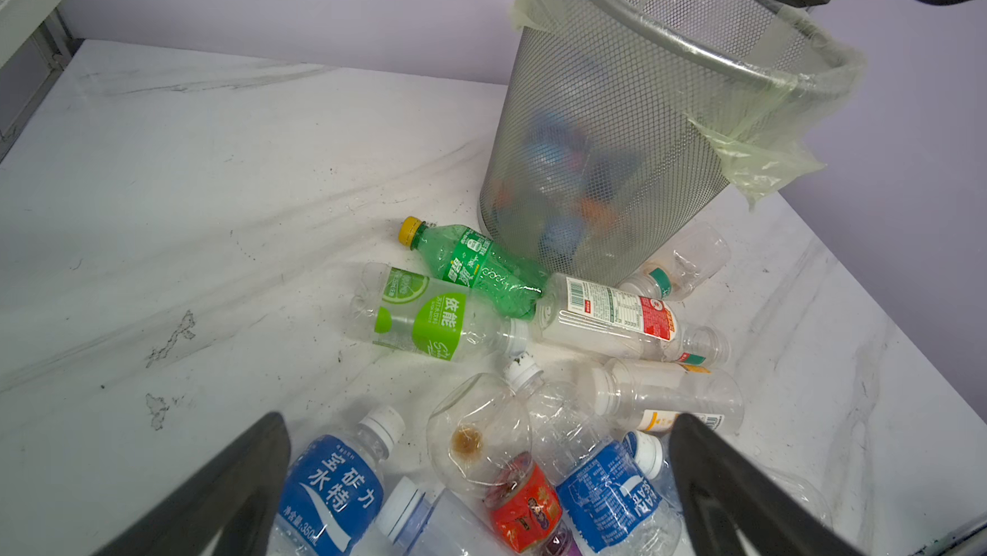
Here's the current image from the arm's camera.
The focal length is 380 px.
After an up-down flip of the picture, where would the red-labelled bottle at (527, 509) sit relative to the blue-labelled bottle at (334, 492): right or left?
=> right
Someone behind the camera is looking at the red-labelled bottle at (527, 509). Which way should they turn their head to see the blue-labelled bottle at (334, 492), left or right?
=> left
Nudging the lime-green label at (426, 320) sideways with fingers on its right side in the camera's view: toward the gripper or away from the gripper?
=> away from the gripper
If you cropped rows off the top of the photo one at a time, which of the lime-green label at (426, 320) or the blue-labelled bottle at (334, 492) would disappear first?
=> the lime-green label
